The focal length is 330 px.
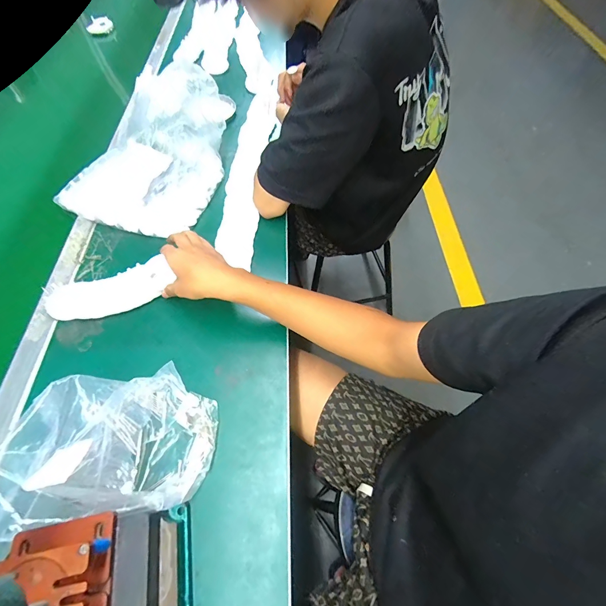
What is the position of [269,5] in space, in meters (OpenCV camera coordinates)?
(-0.046, -0.413, 0.453)

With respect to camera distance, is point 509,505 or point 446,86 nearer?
point 509,505

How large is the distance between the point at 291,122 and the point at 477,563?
55.1cm

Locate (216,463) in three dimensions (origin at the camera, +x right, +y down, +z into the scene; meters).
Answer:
(-0.102, 0.192, 0.389)

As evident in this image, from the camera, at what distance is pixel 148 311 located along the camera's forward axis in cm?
49.5

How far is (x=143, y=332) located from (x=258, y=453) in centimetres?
24.3

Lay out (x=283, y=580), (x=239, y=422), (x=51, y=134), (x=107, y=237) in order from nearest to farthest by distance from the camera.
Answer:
(x=283, y=580) → (x=239, y=422) → (x=107, y=237) → (x=51, y=134)

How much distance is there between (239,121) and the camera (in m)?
0.77

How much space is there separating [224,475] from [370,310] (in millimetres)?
266

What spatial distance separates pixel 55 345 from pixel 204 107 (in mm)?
485

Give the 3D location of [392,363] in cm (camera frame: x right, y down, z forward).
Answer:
(11.0, 7.5, 40.2)

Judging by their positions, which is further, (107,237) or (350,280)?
(350,280)

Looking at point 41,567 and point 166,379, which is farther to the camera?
point 166,379

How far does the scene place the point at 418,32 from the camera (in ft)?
1.53

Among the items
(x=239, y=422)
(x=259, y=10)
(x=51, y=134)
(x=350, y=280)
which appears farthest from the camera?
(x=350, y=280)

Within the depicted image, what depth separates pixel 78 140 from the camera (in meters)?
0.99

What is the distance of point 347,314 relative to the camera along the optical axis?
0.42 m

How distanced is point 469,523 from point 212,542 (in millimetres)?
261

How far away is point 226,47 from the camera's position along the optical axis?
92.9cm

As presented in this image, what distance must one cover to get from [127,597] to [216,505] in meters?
0.11

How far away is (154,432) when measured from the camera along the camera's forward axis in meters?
0.41

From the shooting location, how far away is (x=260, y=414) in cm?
41.4

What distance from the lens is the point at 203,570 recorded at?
343 millimetres
